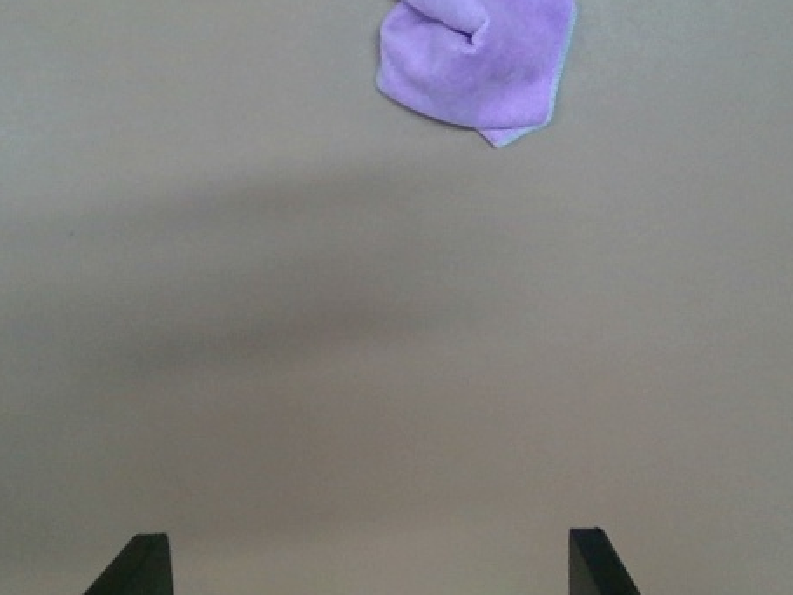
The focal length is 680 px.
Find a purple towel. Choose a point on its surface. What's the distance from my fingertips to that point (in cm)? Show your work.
Where the fingertips would meet: pixel (374, 540), depth ≈ 16.4 cm
Purple towel: pixel (474, 37), depth ≈ 46.2 cm
Ahead = object depth - fingertip depth = 46.2 - 16.4 = 29.8 cm
Right of the fingertips ≈ 4.9 cm
Down from the fingertips ≈ -23.6 cm
Distance = √(ahead² + right² + down²) = √(29.8² + 4.9² + (-23.6)²) = 38.3 cm
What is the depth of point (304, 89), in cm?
51.3
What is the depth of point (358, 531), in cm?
63.2
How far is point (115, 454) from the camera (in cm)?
60.4
